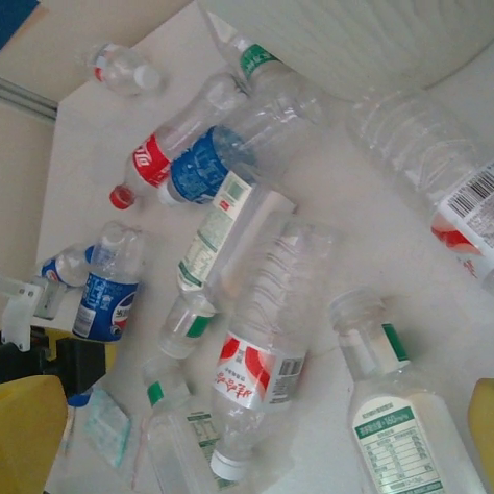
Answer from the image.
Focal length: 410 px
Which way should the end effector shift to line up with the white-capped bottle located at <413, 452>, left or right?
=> I'm going with right.
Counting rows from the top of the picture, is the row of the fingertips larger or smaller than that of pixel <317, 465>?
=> The row number is smaller for the fingertips.
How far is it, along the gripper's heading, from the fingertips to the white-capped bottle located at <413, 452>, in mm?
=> I'd say 85 millimeters.
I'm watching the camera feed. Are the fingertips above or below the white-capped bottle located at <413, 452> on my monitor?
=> The fingertips appear above the white-capped bottle located at <413, 452> in the photo.
